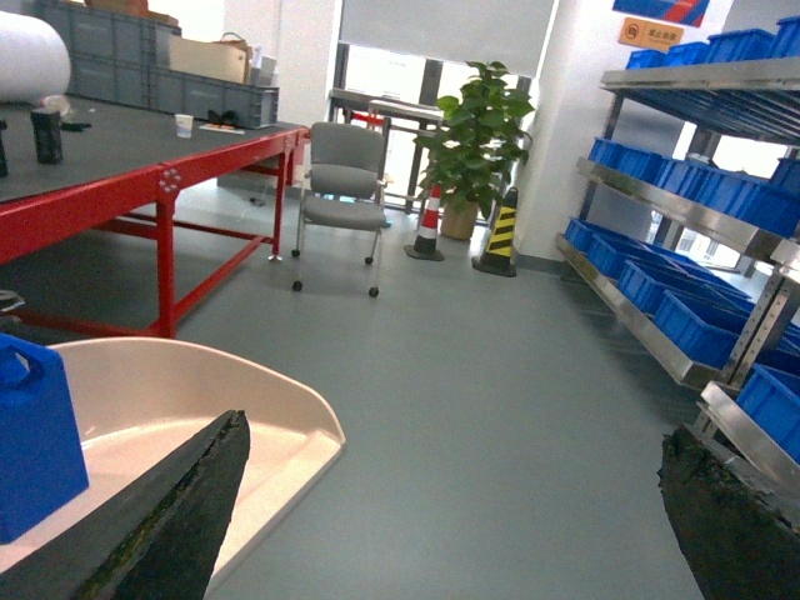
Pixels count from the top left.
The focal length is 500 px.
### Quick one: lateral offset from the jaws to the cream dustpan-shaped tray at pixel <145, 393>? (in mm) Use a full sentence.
To line the gripper up with the cream dustpan-shaped tray at pixel <145, 393>, it needs to move 183 mm to the left.

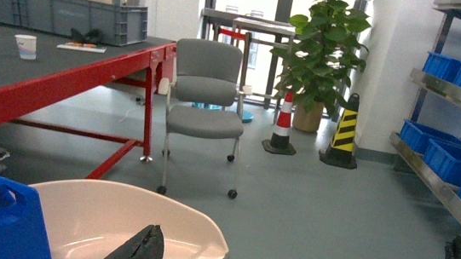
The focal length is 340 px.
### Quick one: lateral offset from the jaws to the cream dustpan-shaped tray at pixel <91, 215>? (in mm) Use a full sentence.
To line the gripper up with the cream dustpan-shaped tray at pixel <91, 215>, it needs to move 181 mm to the left.

